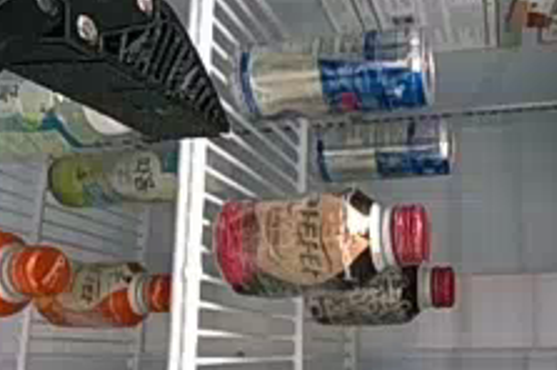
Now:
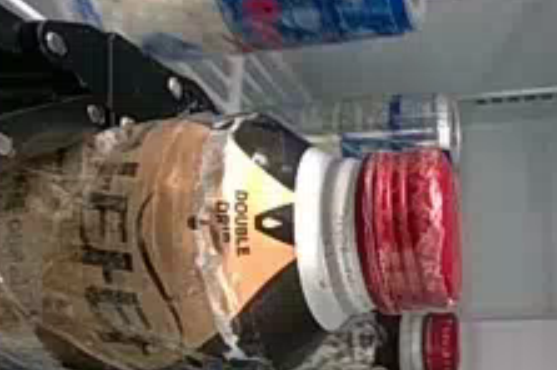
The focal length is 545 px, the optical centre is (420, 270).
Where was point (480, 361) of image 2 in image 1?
[471, 302]
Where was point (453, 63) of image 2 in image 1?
[449, 90]
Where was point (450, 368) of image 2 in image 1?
[449, 302]
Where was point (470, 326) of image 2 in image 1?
[463, 278]
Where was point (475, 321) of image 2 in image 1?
[467, 275]
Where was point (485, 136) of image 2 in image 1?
[474, 136]
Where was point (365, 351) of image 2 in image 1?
[396, 290]
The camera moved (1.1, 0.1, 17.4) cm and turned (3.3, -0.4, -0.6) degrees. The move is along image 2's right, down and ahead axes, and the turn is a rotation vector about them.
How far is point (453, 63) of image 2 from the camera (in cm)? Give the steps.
Match in image 1: (449, 90)
Lens distortion: small
Without the rotation = (449, 90) rotated by (-3.3, 0.4, 0.6) degrees = (454, 124)
Shift in y = 124 − 63 = 61 px
Pixels from centre = 124 − 270 = -146 px
Depth = (focal length × move down − pixels from centre × move ahead) ÷ shift = (545 × 0.1 − (-146) × 17.4) ÷ 61 = (54.5 − (-2540.4)) ÷ 61 = 2594.9 ÷ 61 = 42.5 cm
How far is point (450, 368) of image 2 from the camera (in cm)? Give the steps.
Match in image 1: (449, 302)
Lens distortion: small
Without the rotation = (449, 302) rotated by (-3.3, 0.4, 0.6) degrees = (452, 334)
Shift in y = 334 − 368 = -34 px
Pixels from centre = 334 − 270 = 64 px
Depth = (focal length × move down − pixels from centre × move ahead) ÷ shift = (545 × 0.1 − 64 × 17.4) ÷ (-34) = (54.5 − 1113.6) ÷ (-34) = -1059.1 ÷ (-34) = 31.1 cm
